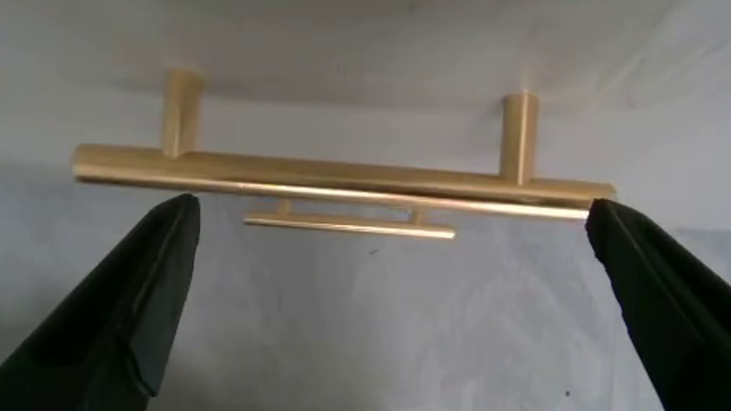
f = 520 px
Can you tell how far point 0,208 is from the camera? Answer in centimeters.
Answer: approx. 49.2 centimetres
Let me know the depth of point 350,325. Answer in centimeters.
Answer: approx. 49.7 centimetres
What's the z-distance of point 605,334 from the camera? Answer in centimeters.
Answer: approx. 50.1 centimetres
How much is the distance from point 19,203 to point 0,208? Answer in centimeters.
Answer: approx. 1.9 centimetres
Tell me how far into the scene point 378,342 sits, measured from the camera. Answer in centimeters.
Answer: approx. 49.7 centimetres
How far is point 456,315 from where the picture was taken? Answer in centimeters.
Answer: approx. 49.9 centimetres
Range to point 19,203? Answer in centimeters.
Answer: approx. 49.2 centimetres
